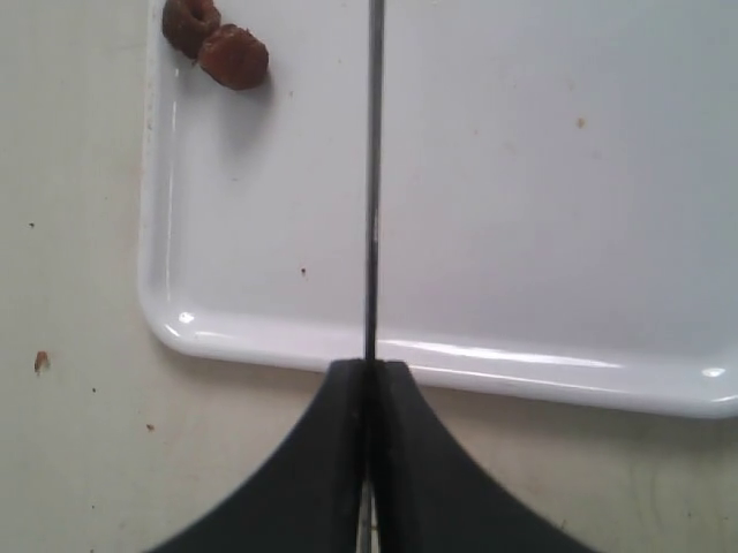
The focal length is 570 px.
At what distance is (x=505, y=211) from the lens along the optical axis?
0.224m

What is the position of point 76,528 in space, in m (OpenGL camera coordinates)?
(-0.140, -0.134, -0.277)

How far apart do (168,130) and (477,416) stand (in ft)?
0.603

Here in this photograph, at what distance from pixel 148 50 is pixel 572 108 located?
0.618ft

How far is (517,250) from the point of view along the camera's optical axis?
0.223 meters

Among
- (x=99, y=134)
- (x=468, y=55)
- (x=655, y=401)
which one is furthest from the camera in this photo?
(x=99, y=134)

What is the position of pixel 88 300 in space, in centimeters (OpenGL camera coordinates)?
(-13.5, -2.4, -27.6)

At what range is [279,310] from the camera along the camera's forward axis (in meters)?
0.249

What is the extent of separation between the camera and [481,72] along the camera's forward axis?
0.743 ft

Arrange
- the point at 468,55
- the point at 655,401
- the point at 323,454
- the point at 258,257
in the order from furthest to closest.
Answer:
the point at 258,257
the point at 468,55
the point at 655,401
the point at 323,454

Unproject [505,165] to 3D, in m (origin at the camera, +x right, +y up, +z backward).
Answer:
(0.055, 0.034, -0.224)

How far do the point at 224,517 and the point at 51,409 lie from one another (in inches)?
10.33

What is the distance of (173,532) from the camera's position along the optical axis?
10.34 inches

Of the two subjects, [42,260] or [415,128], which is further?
[42,260]

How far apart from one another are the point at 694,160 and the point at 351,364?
0.164 m

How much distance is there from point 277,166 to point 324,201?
2.7cm

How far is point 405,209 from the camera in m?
0.235

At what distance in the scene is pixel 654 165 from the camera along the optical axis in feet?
0.690

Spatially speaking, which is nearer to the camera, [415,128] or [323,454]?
[323,454]

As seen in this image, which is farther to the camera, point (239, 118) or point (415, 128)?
point (239, 118)

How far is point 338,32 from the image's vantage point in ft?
0.790

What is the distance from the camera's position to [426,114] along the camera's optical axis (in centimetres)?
23.2

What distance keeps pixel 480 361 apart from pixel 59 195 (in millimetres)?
215
